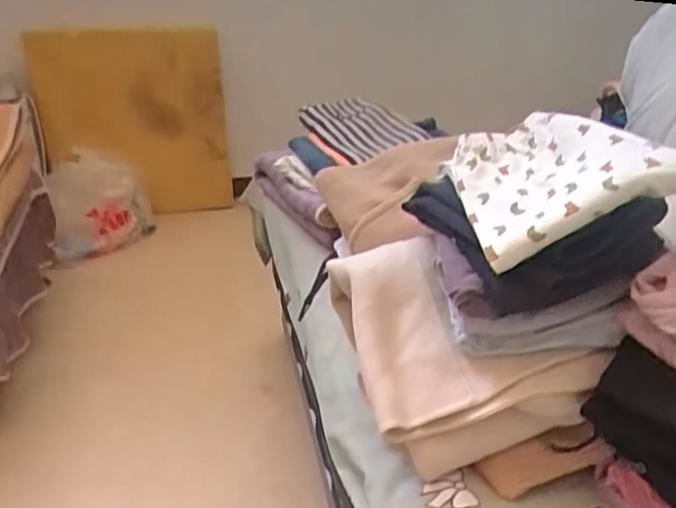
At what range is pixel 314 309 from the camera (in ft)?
3.050

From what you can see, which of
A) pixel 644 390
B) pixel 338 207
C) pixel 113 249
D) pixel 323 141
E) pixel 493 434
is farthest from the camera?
pixel 113 249

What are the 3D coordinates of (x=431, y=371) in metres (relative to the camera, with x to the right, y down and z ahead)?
(0.095, 0.119, 0.632)

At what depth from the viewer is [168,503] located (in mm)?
1226

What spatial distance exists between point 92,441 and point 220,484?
0.345 metres

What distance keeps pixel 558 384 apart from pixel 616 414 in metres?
0.058

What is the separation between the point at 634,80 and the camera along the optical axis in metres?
0.968

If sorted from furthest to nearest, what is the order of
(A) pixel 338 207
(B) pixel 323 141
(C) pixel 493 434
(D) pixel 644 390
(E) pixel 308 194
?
(B) pixel 323 141 → (E) pixel 308 194 → (A) pixel 338 207 → (C) pixel 493 434 → (D) pixel 644 390

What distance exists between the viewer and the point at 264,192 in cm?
120.0

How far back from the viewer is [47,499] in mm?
1279

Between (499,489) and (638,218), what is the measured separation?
0.959ft

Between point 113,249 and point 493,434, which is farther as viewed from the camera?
point 113,249

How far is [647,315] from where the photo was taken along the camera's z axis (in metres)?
0.528

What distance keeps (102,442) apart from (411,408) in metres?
1.032

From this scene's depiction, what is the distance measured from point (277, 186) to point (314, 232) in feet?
0.506

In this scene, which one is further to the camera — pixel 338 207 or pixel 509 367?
pixel 338 207

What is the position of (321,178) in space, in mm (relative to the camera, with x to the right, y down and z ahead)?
(-23, -108, 893)

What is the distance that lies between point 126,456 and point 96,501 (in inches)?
4.56

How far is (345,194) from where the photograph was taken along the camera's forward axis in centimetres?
88.2

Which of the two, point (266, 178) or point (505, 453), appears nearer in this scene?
point (505, 453)

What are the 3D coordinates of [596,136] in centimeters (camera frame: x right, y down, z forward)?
(25.5, -11.5, 60.7)

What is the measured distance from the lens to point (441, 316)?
2.130 ft

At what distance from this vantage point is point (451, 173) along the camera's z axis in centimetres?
68.9
